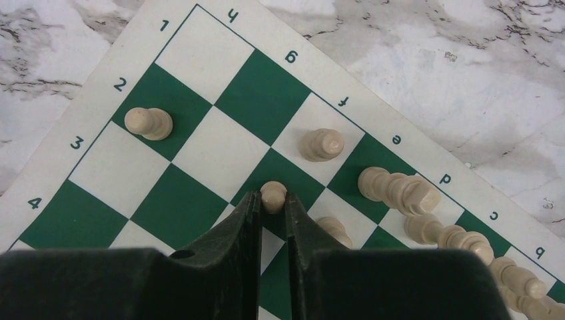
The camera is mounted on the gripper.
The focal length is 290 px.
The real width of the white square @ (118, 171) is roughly 36 millimeters.
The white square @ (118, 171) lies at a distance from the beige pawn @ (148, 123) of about 42 millimeters.
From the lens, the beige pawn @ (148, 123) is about 125 millimeters away.
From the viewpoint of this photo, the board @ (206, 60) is 150 millimeters away.
